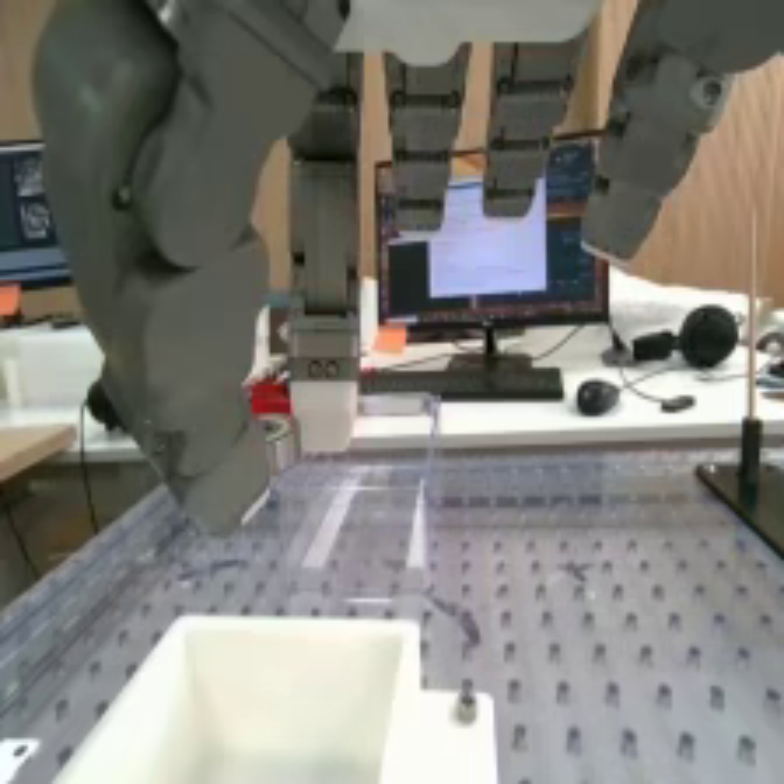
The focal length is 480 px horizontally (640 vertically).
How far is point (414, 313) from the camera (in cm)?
115.8
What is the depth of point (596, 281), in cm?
104.6
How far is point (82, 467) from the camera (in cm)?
83.6
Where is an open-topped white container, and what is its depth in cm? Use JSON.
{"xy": [285, 673], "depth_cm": 21.0}
